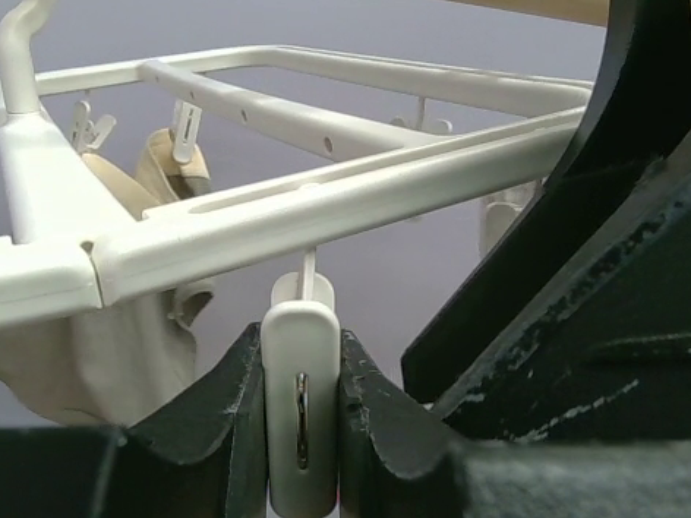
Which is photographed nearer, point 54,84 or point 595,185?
point 595,185

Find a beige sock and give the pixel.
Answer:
[120, 340]

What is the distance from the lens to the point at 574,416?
8.9cm

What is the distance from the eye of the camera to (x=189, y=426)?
0.266ft

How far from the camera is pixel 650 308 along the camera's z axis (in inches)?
3.36

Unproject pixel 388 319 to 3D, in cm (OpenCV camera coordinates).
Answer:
(4.2, 6.1, 57.0)

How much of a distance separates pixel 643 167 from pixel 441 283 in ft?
1.38

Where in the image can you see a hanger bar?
(325,208)

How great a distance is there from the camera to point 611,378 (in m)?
0.09

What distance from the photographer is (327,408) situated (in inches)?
4.33

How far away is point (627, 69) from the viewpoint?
13.6cm

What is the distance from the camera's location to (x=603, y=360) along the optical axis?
87mm

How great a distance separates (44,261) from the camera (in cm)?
9.5

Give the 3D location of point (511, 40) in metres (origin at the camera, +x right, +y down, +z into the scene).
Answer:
(0.141, -0.186, 0.497)

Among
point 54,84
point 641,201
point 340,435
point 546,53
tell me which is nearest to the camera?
point 641,201

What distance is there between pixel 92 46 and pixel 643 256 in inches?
22.06

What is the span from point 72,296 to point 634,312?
0.299 feet

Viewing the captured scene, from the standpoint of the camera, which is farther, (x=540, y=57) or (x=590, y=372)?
(x=540, y=57)

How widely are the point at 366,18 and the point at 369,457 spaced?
494mm

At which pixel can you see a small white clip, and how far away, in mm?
(302, 398), 109 mm
